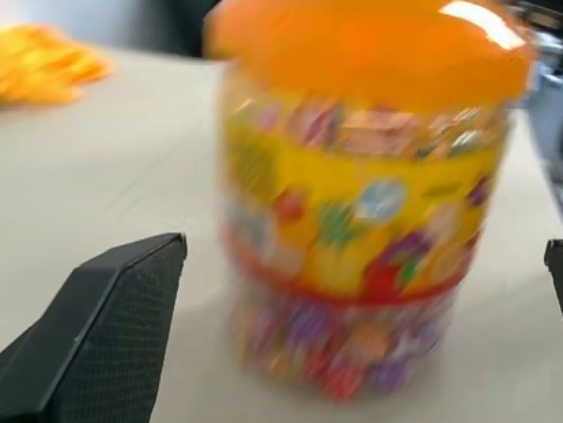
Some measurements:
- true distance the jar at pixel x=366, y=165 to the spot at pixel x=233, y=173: 6.6 centimetres.
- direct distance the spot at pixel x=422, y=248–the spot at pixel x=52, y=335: 17.8 centimetres.
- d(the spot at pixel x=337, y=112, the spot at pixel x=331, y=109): 0.3 centimetres.
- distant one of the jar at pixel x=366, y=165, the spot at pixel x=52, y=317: The jar at pixel x=366, y=165.
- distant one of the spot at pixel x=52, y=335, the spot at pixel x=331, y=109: The spot at pixel x=331, y=109.
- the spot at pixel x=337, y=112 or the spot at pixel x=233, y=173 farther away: The spot at pixel x=233, y=173.
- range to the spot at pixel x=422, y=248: 22.1 centimetres.
